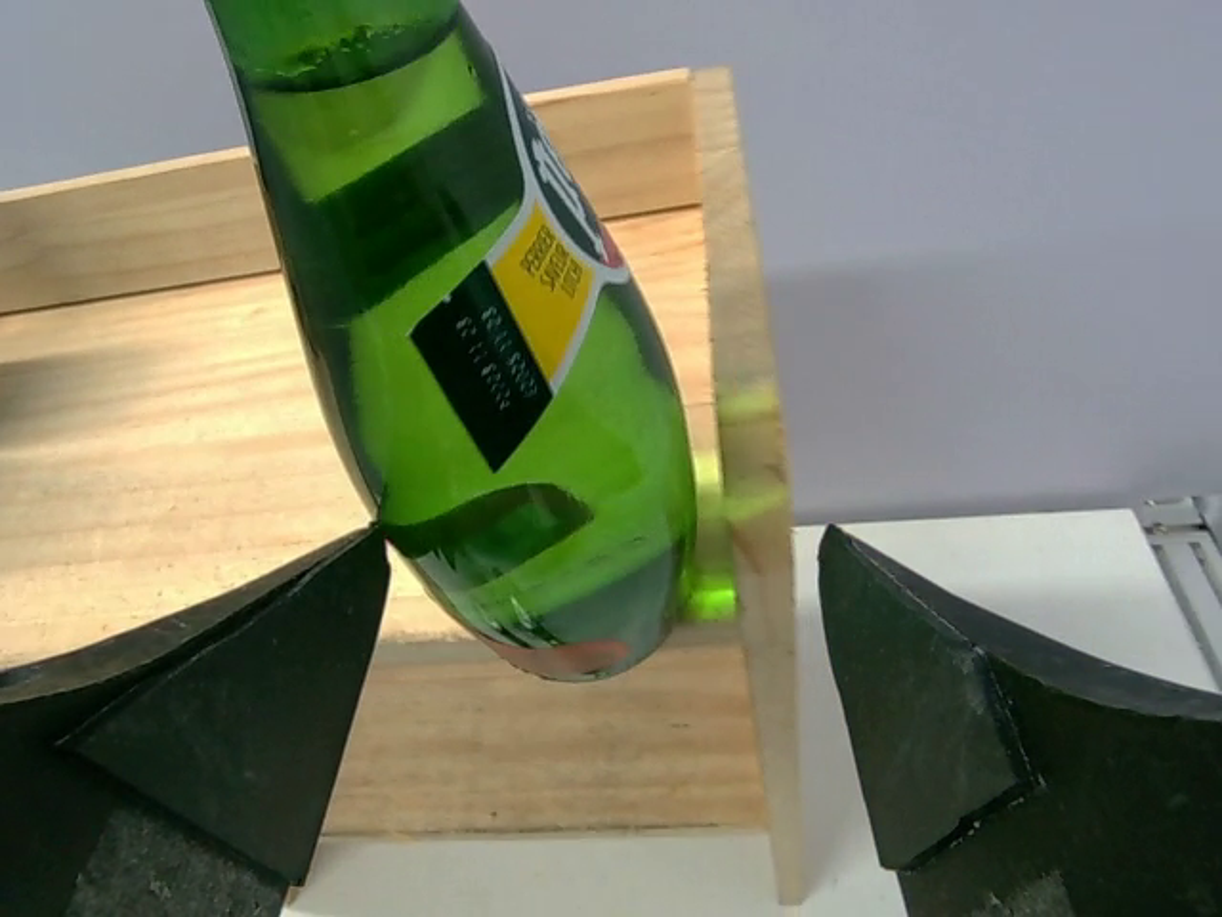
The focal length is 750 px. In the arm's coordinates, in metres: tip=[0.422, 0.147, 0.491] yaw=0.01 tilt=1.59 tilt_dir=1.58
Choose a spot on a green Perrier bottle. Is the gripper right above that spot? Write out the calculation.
Green Perrier bottle: at (489, 363)
Going straight down, the gripper lands at: (599, 547)
Gap right in the image ≈ -0.005 m
Gap up in the image ≈ -0.002 m
Image right, in the arm's axes = (cos(yaw), sin(yaw)) = (cos(0.01), sin(0.01)) = (1.000, 0.010)
Image up, in the arm's axes = (-sin(yaw), cos(yaw)) = (-0.010, 1.000)
Move = gap right · image right + gap up · image up = -0.005 · (1.000, 0.010) + (-0.002) · (-0.010, 1.000) = (-0.005, -0.002) m
New position = tip + move = (0.422, 0.147) + (-0.005, -0.002) = (0.417, 0.145) m
Distance to move = √((-0.005)² + (-0.002)²) = 0.005 m
Lined up (within 0.02 m)? 0.005 < 0.02, so yes
